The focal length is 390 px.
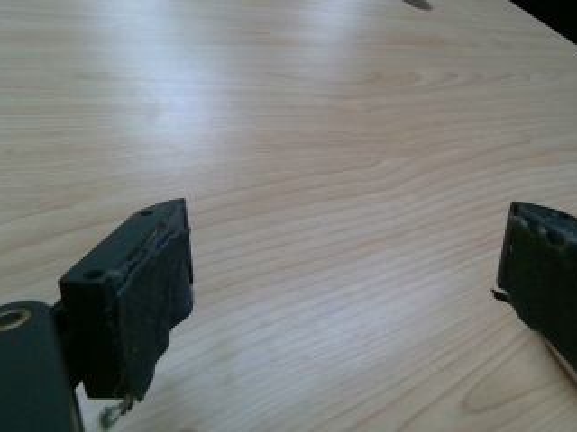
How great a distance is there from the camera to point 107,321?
0.220 ft

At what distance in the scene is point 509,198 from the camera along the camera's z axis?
9.52 inches

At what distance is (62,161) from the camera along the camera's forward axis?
0.175 metres

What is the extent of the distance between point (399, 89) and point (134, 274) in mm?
281

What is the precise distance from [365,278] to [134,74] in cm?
17.4

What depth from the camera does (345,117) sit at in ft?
0.837

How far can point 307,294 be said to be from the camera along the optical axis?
16.0cm

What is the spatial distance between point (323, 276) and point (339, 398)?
0.165 feet

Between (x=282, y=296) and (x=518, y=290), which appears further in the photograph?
(x=282, y=296)

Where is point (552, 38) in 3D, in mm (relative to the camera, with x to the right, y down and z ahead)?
(375, -252, 534)

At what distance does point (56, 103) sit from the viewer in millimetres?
198

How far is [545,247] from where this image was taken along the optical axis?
7.8 cm

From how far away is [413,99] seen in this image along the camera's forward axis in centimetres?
29.8

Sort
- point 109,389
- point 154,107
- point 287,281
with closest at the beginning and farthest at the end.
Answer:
point 109,389, point 287,281, point 154,107

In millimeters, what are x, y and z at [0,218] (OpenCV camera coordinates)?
(-107, 1, 150)

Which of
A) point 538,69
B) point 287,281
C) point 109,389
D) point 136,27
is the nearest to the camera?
point 109,389

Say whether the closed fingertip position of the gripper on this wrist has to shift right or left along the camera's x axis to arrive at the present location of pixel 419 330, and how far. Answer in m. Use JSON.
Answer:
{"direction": "right", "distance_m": 0.040}

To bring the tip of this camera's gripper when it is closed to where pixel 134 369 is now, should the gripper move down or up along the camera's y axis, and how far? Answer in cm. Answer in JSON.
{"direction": "down", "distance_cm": 2.1}

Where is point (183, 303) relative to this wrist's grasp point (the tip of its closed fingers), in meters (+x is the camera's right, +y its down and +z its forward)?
(-0.041, 0.014, -0.015)

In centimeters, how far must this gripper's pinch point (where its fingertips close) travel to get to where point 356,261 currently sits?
6.8

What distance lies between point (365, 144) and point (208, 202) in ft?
0.363

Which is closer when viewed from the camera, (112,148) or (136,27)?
(112,148)

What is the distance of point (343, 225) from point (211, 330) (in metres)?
0.082

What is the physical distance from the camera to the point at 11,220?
150 millimetres

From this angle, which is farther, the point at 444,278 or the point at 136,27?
the point at 136,27

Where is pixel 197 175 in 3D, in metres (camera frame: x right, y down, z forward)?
(-0.043, -0.019, 0.189)

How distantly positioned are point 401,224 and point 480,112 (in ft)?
0.574
